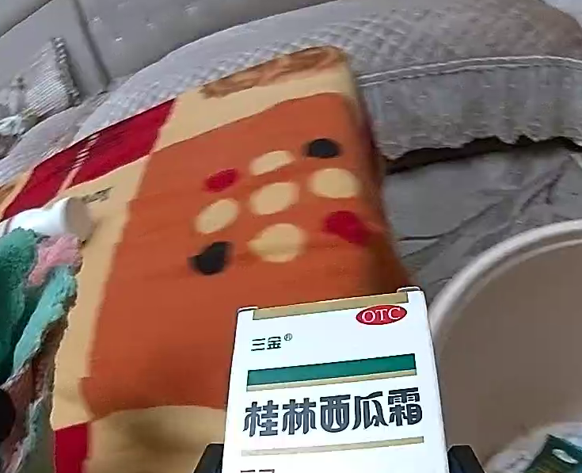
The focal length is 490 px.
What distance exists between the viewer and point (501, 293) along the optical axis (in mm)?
306

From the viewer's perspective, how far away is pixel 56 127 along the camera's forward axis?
1545 millimetres

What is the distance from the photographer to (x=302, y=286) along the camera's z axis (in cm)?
24.5

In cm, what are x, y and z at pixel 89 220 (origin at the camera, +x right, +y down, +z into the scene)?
(-17.4, -1.9, 40.2)

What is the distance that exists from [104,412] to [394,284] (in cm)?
17.9

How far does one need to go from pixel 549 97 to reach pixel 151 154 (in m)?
0.919

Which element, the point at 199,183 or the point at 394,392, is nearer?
the point at 394,392

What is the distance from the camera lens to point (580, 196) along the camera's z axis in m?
0.948

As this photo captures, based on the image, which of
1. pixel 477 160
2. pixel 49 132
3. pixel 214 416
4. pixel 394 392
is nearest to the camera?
pixel 394 392

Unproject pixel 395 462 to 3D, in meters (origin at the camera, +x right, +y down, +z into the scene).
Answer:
(0.021, 0.045, 0.088)

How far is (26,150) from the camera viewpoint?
141.9 cm

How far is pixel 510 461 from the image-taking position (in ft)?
1.282

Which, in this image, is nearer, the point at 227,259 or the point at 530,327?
the point at 227,259

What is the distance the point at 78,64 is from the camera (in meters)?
1.755

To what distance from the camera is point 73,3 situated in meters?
1.653

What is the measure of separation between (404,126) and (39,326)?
1060 mm

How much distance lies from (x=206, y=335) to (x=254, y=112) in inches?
11.24

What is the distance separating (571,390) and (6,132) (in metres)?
1.880

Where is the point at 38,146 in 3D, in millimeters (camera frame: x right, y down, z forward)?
(-823, -329, 1440)

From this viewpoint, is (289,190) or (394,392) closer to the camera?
(394,392)

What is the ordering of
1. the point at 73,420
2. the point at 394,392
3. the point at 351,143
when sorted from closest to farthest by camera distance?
1. the point at 394,392
2. the point at 73,420
3. the point at 351,143

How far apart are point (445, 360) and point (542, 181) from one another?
915 millimetres

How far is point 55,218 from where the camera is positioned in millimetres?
369
